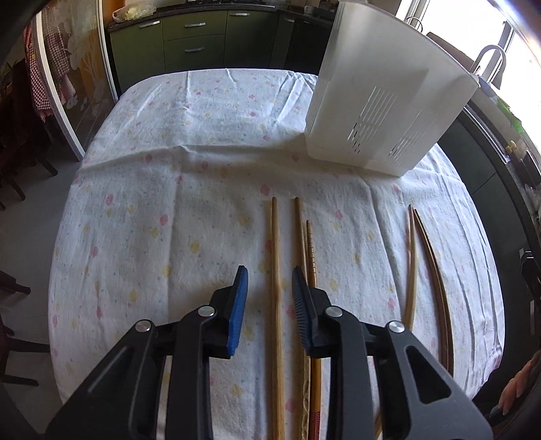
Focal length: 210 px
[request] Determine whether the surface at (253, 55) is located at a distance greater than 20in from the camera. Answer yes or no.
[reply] Yes
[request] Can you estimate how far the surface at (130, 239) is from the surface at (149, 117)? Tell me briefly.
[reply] Roughly 6.5in in a straight line.
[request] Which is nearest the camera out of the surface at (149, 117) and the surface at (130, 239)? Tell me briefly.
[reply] Closer: the surface at (130, 239)
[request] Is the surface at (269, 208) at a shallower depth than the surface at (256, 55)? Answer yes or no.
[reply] Yes
